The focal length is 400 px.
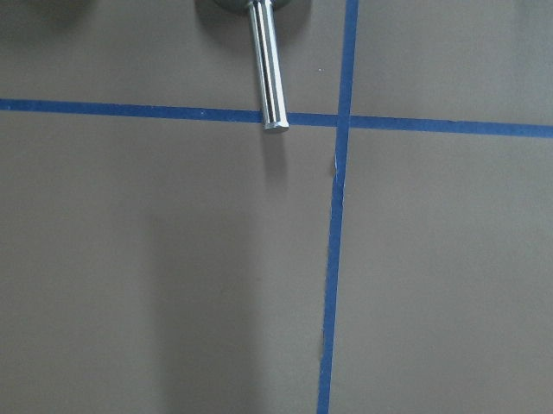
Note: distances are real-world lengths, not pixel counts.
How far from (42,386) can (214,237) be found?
0.680 ft

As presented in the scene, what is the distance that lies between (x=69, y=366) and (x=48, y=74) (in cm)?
25.6

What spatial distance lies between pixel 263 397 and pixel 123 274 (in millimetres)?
161

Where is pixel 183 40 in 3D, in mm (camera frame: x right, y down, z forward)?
(-79, -139, 334)

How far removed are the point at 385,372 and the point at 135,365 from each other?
0.217 metres

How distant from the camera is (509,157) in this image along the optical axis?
325mm

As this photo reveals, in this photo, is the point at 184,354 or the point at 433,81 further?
the point at 184,354

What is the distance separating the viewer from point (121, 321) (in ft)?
1.147

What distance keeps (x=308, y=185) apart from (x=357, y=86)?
3.56 inches

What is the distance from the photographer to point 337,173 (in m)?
0.333

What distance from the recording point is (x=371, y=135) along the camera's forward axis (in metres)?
0.330

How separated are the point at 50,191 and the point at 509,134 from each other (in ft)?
1.276

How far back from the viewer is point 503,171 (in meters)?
0.326

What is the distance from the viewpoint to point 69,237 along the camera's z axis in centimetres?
34.8

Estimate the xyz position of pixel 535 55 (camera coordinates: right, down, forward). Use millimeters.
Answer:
(207, -121, 320)

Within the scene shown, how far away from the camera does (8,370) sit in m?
0.357

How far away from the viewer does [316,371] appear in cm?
34.2

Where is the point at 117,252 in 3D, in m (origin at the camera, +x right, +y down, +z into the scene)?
(-0.139, 0.040, 0.347)

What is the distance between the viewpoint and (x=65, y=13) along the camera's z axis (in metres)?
0.338
